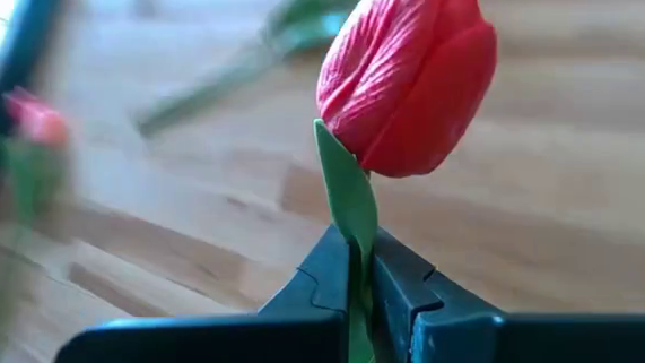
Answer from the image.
Pixel x=67, y=295 closer than the red tulip at pixel x=412, y=75?
1: Yes 2: No
2
Is pixel x=480, y=193 nearer the camera than pixel x=345, y=205 is?
1: No 2: Yes
1
Pixel x=45, y=171 or pixel x=371, y=44: which one is nearer the camera?
1: pixel x=45, y=171 2: pixel x=371, y=44
2
Answer this for the image: pixel x=633, y=143 closer to the camera than pixel x=296, y=62?
1: Yes 2: No
1
